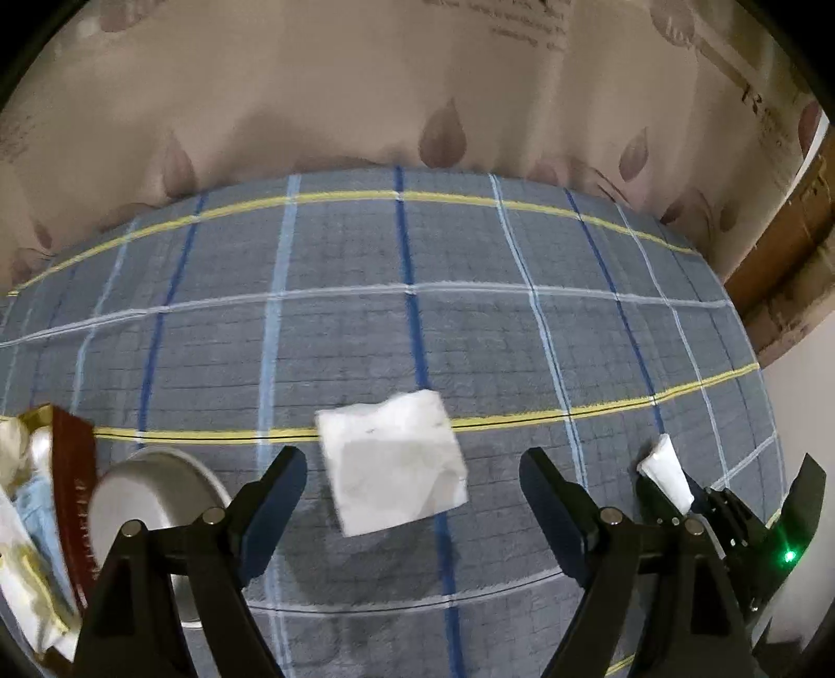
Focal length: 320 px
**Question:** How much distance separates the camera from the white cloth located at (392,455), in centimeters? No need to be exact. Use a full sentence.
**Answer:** In this image, the depth of the white cloth located at (392,455) is roughly 16 cm.

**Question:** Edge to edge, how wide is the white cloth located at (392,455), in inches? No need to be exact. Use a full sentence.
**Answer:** The estimated width of the white cloth located at (392,455) is 3 in.

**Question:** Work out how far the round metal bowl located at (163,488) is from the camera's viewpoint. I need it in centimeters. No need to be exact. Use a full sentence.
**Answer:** Relative to the camera, the round metal bowl located at (163,488) sits at a depth of 13 cm.

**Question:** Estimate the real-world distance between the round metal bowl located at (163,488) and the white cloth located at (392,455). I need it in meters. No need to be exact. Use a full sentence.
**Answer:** A straight line from the round metal bowl located at (163,488) to the white cloth located at (392,455) would be 0.13 m long.

